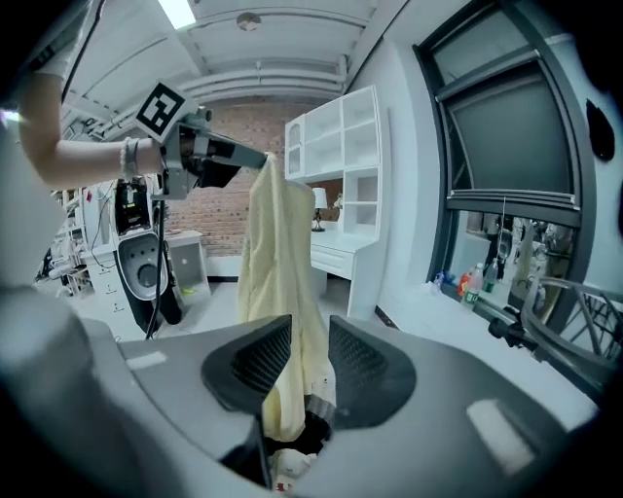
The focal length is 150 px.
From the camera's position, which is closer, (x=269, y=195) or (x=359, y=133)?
(x=269, y=195)

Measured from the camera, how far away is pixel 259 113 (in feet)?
4.674

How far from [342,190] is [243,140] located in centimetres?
133.1

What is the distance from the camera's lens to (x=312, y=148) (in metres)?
1.247

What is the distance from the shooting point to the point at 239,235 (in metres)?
1.748

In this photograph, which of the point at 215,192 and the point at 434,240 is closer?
the point at 434,240

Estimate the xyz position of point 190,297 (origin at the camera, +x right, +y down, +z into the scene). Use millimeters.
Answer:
(-1274, 585, 1279)

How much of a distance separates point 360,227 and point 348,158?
0.569m

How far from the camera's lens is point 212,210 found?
162.0 centimetres

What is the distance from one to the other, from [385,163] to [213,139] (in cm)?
106.9

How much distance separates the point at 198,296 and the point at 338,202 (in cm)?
173.0

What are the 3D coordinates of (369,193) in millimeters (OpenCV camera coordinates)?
(498, -411, 1129)

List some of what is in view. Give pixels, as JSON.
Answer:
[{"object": "cream garment", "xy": [277, 253]}]

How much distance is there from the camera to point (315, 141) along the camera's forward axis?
1144 millimetres

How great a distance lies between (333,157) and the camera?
1260 mm

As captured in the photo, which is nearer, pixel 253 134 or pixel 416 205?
pixel 416 205

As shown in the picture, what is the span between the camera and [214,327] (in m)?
1.021

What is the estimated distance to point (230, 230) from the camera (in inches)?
67.41
